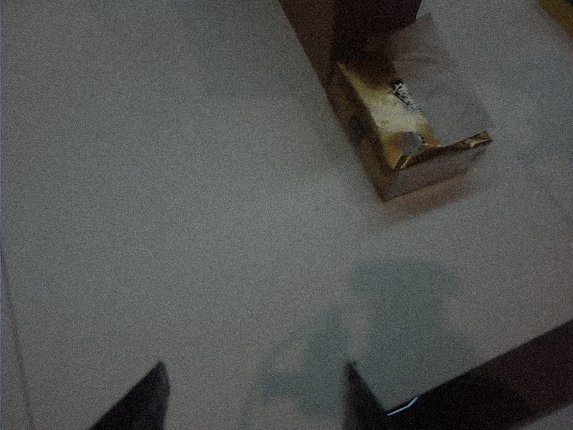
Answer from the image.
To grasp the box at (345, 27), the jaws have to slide right.
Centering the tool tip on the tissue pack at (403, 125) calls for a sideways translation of 10.4cm to the right.
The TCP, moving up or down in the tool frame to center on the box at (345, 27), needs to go 5.0cm up.
